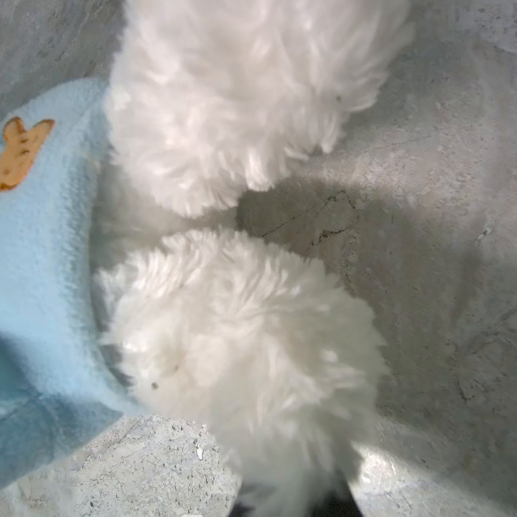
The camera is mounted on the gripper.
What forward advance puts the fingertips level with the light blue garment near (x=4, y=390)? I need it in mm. 8 mm
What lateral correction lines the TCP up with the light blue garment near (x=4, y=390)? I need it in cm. Left: 9.8 cm
